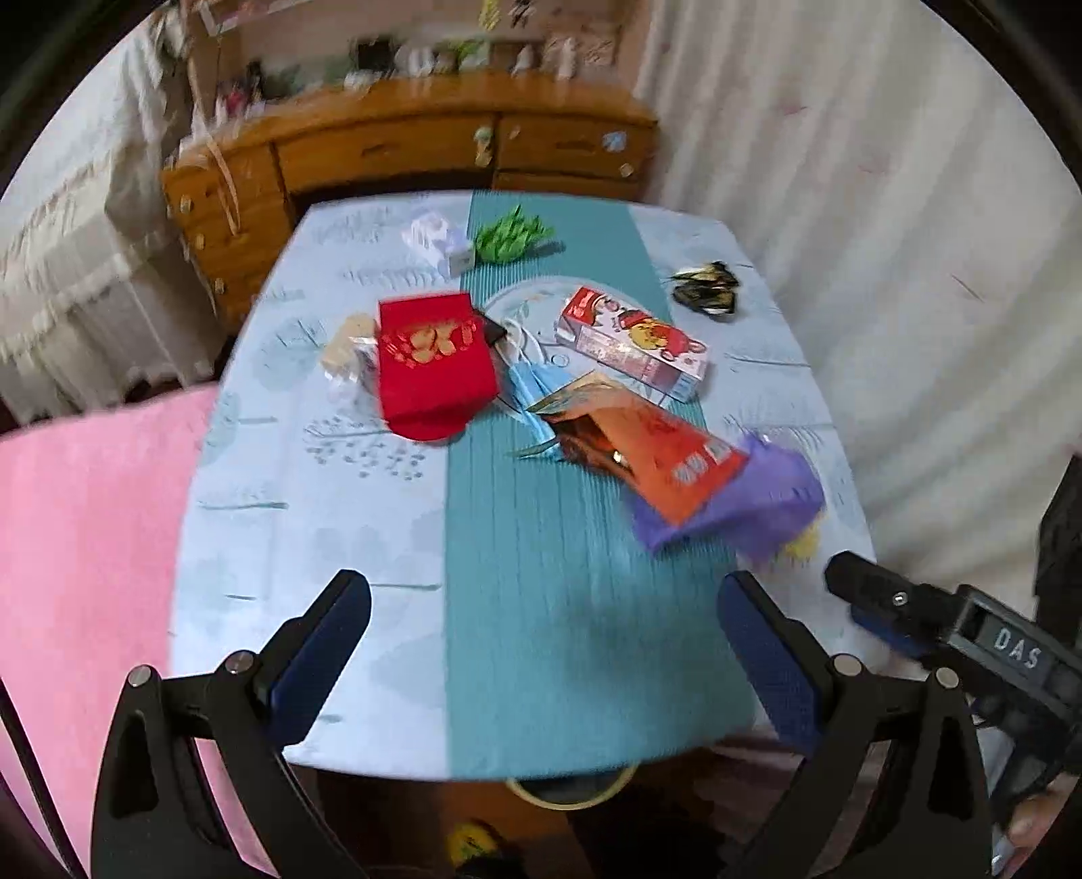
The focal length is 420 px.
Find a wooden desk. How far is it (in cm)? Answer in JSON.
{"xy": [406, 156], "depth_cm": 67.7}
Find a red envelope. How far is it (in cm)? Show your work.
Location: (433, 366)
Edge pixels: (377, 375), (493, 361)
Span in pixels = sqrt((493 - 377)**2 + (375 - 361)**2) = 117 px
Real span ~ 8.9 cm
Distance from the camera = focal length * real span / span in pixels = 420 * 8.9 / 117 = 31.9 cm
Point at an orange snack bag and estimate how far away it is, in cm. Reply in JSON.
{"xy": [649, 454], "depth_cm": 24.8}
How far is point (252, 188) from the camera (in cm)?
62.5
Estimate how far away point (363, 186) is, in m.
0.723
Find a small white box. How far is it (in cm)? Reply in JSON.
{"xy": [433, 237], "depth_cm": 39.3}
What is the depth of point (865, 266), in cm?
32.7
